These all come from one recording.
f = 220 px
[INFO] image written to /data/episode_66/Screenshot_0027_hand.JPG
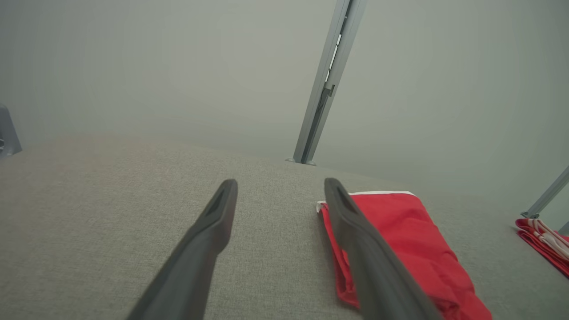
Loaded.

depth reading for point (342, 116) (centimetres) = 69.2
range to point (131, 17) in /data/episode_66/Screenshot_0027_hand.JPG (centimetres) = 52.7
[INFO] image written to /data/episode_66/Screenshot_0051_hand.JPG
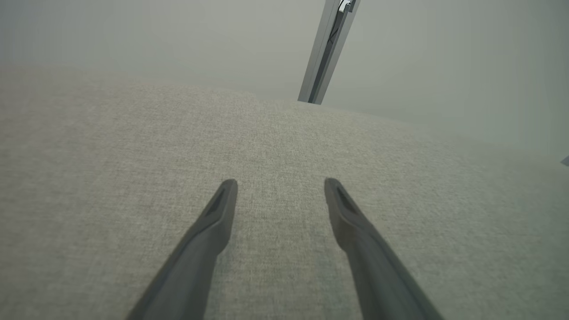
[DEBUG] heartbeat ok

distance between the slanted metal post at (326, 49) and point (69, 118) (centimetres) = 51.8
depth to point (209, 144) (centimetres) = 16.6
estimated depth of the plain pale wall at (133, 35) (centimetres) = 45.7
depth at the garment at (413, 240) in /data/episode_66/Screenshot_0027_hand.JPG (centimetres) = 22.9
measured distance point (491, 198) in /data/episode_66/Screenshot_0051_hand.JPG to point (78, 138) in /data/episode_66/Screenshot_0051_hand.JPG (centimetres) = 33.9
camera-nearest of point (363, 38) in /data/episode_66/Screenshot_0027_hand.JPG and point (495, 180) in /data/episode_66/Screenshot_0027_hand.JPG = point (363, 38) in /data/episode_66/Screenshot_0027_hand.JPG
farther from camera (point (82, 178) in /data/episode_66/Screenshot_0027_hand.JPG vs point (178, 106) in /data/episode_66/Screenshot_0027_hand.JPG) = point (178, 106) in /data/episode_66/Screenshot_0027_hand.JPG
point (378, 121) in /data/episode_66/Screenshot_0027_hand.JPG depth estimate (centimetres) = 69.9
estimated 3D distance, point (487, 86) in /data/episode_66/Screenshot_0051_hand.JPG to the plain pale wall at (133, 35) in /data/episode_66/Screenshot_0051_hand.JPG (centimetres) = 89.4
